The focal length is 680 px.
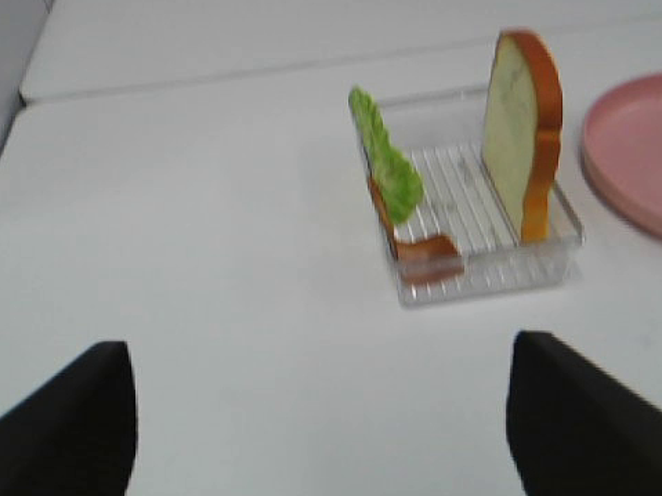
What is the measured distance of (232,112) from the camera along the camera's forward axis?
683mm

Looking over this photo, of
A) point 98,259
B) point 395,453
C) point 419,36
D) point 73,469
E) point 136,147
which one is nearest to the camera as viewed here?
point 73,469

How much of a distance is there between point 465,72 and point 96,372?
2.148 ft

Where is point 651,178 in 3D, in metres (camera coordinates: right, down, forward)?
(0.263, -0.057, 0.566)

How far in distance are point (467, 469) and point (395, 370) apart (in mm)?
78

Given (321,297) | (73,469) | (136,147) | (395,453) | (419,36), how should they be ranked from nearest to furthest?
(73,469) < (395,453) < (321,297) < (136,147) < (419,36)

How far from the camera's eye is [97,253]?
22.08 inches

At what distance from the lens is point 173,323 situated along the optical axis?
1.662 feet

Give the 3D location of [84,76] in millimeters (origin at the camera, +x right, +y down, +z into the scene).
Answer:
(-274, -191, 748)

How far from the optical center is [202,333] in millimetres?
498

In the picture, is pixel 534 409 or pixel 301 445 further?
pixel 301 445

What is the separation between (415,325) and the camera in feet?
1.61

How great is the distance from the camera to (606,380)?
99 millimetres

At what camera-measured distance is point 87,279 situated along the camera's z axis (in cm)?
54.2

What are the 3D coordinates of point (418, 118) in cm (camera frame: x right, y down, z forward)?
(7.7, -11.5, 60.1)

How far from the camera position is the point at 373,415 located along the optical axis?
44.5 cm

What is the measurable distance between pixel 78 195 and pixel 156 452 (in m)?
0.28

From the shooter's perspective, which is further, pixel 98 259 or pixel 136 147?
pixel 136 147

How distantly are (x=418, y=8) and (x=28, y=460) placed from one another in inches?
31.38

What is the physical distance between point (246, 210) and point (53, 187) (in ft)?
0.62

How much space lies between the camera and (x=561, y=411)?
0.332 ft

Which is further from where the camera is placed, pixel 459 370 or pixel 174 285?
pixel 174 285

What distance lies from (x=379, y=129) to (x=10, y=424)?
0.47 m
